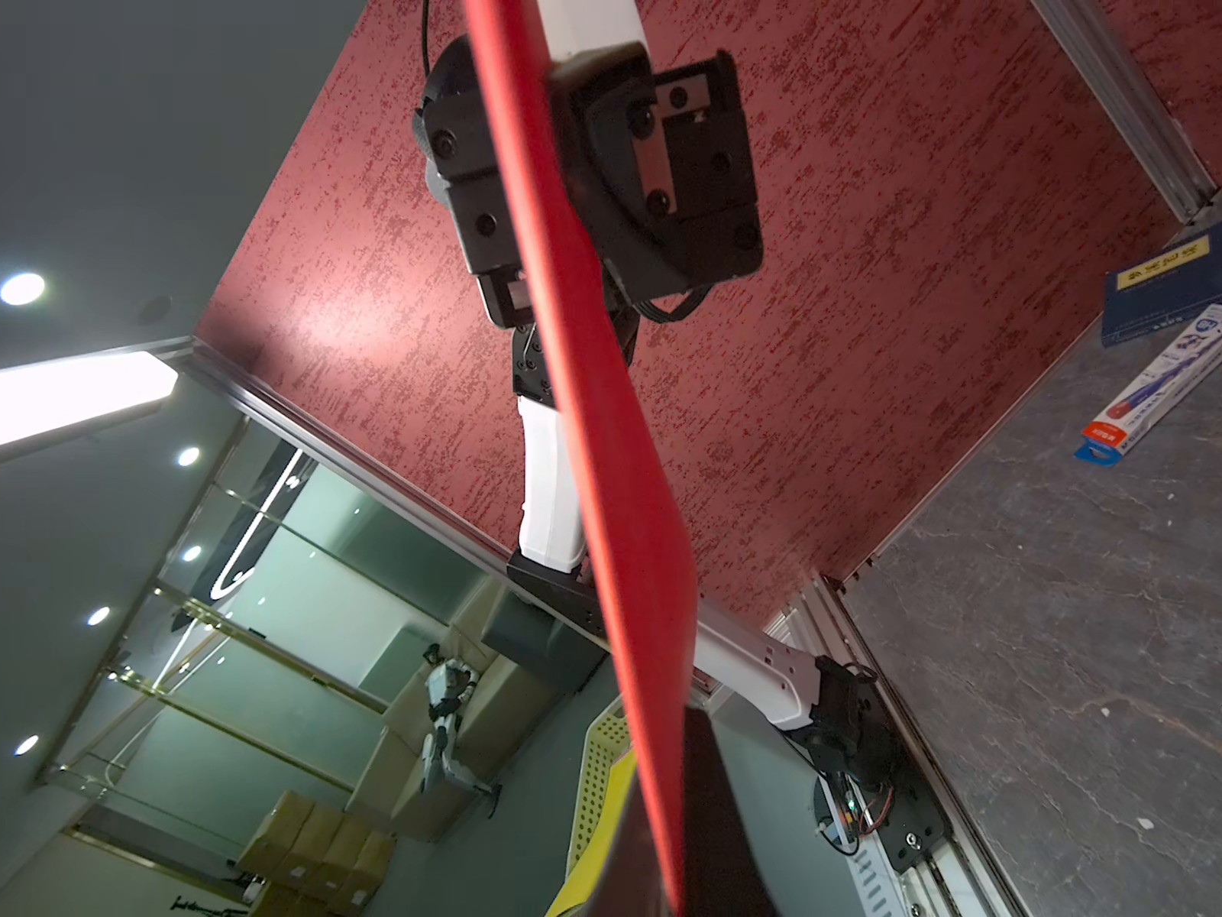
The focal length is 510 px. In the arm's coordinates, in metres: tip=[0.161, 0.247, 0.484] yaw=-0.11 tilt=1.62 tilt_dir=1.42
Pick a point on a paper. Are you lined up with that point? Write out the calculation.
Paper: pixel (587, 398)
Where the gripper would land if it went straight down: below the image
Offset right in the image ≈ 0.040 m
Offset up in the image ≈ -0.005 m, after correcting for the viewing angle (in raw pixels, the point is above the landing spot)
Image right, in the arm's axes = (cos(yaw), sin(yaw)) = (cos(-0.11), sin(-0.11)) = (0.994, -0.110)
Image up, in the arm's axes = (-sin(yaw), cos(yaw)) = (0.110, 0.994)
Move = offset right × image right + offset up × image up = 0.040 × (0.994, -0.110) + (-0.005) × (0.110, 0.994) = (0.039, -0.009) m
Target = tip + move = (0.161, 0.247) + (0.039, -0.009) = (0.200, 0.238) m
Distance to move = √(0.039² + (-0.009)²) = 0.040 m
Lined up (within 0.02 m)? 0.040 ≥ 0.02, so no
